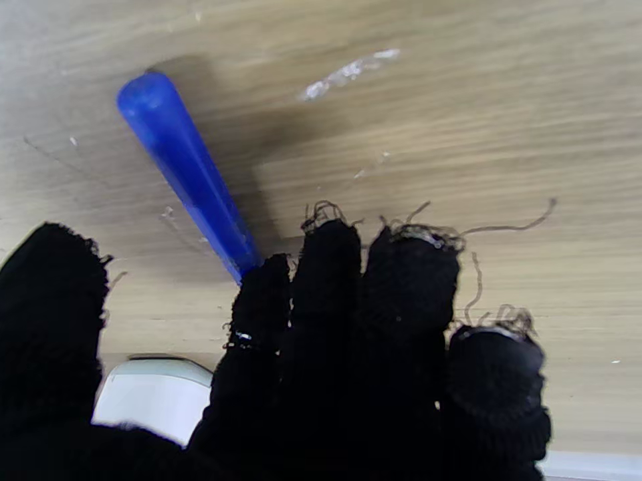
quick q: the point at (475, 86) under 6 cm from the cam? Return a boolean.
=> false
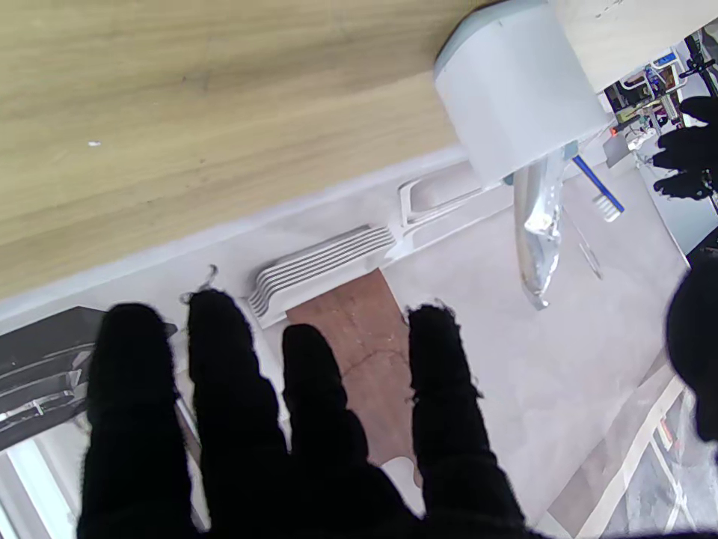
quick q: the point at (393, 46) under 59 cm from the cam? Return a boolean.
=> true
